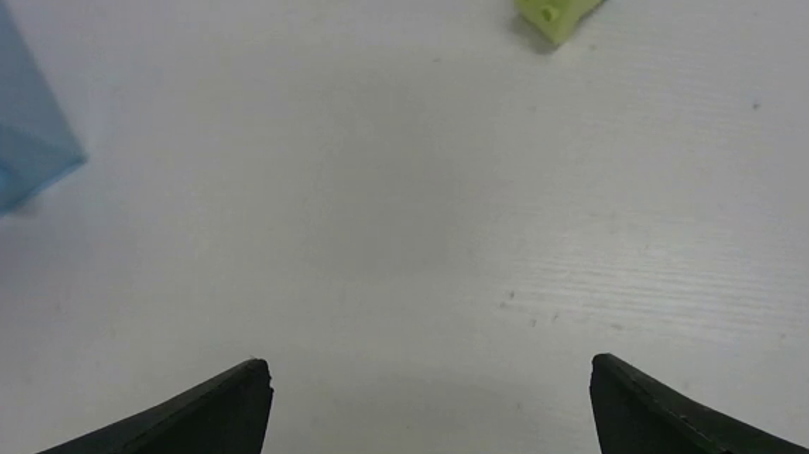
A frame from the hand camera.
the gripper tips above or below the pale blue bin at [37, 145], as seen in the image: below
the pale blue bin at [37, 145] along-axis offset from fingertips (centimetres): 17.3
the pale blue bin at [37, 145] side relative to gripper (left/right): left
